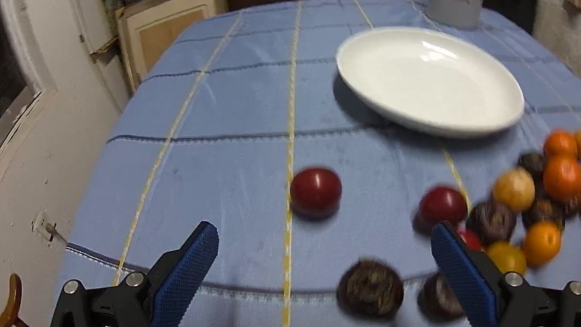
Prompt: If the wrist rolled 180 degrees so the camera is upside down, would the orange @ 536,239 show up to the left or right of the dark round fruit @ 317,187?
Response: left

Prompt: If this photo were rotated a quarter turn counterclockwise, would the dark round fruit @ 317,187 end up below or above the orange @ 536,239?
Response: below

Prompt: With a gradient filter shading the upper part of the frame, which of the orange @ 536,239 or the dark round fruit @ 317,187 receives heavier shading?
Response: the dark round fruit

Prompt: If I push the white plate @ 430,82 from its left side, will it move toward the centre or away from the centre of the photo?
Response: away from the centre

